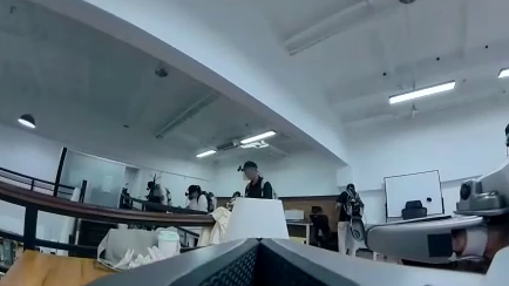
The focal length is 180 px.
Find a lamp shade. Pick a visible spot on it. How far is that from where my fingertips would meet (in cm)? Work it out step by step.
Where the fingertips would meet: pixel (272, 233), depth ≈ 11.0 cm
Lamp shade: pixel (252, 217), depth ≈ 43.8 cm
Ahead = object depth - fingertip depth = 43.8 - 11.0 = 32.8 cm
Right of the fingertips ≈ -2.9 cm
Down from the fingertips ≈ 11.4 cm
Distance = sqrt(ahead^2 + right^2 + down^2) = sqrt(32.8^2 + (-2.9)^2 + 11.4^2) = 34.8 cm
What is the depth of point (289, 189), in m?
4.935
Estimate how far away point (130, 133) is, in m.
4.348
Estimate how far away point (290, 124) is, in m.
2.213
